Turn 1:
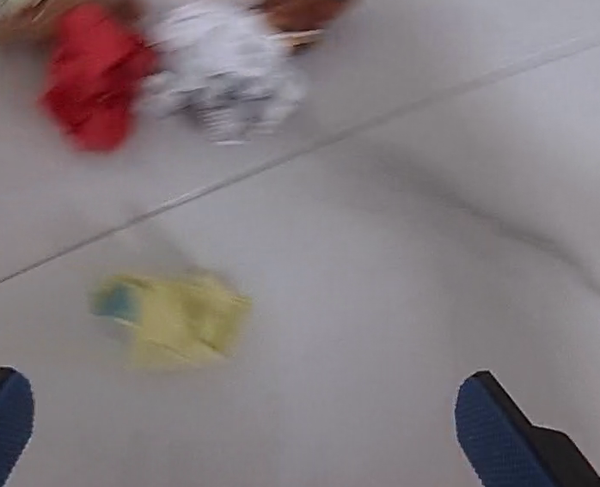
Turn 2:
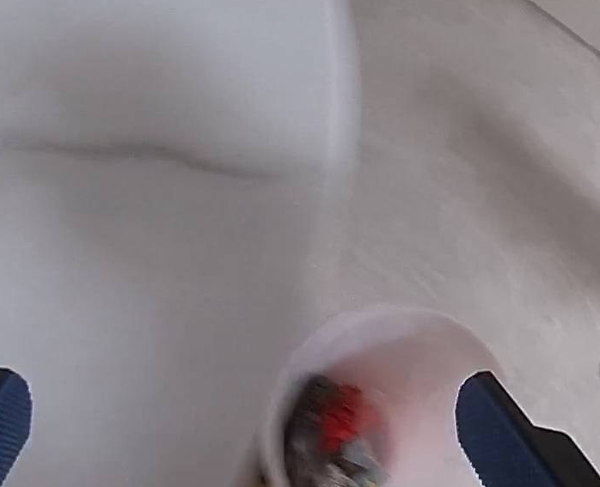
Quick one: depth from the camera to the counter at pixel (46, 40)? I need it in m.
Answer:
0.287 m
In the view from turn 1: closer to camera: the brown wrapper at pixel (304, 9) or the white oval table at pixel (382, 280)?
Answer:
The white oval table
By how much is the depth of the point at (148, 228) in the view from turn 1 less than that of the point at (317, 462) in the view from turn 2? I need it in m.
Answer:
0.382 m
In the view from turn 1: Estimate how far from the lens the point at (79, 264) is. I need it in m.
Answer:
0.210 m
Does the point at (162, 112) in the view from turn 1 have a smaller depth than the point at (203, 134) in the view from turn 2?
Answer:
Yes
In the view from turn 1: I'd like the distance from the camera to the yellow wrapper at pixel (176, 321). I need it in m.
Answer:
0.179 m
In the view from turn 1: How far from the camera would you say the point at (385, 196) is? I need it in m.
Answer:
0.244 m
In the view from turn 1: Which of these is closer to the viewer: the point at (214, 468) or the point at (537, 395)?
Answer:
The point at (214, 468)
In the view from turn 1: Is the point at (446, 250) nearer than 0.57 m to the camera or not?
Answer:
Yes
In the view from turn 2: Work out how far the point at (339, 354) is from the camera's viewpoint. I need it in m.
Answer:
0.568 m
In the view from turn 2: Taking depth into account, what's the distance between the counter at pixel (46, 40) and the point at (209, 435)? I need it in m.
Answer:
0.251 m
